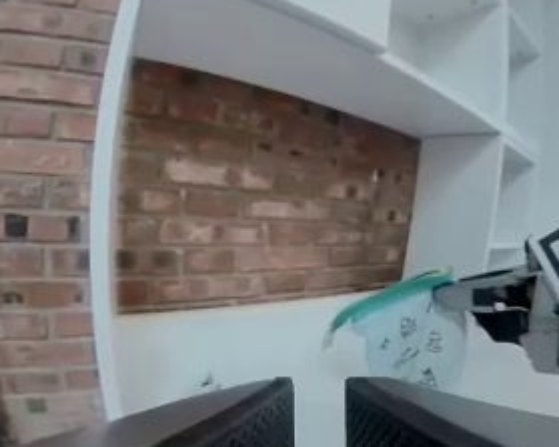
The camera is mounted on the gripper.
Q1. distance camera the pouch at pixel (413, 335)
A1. Approx. 322mm.

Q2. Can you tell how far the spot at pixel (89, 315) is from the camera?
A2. Approx. 523mm.

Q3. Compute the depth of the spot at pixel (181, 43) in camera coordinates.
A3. Approx. 391mm.

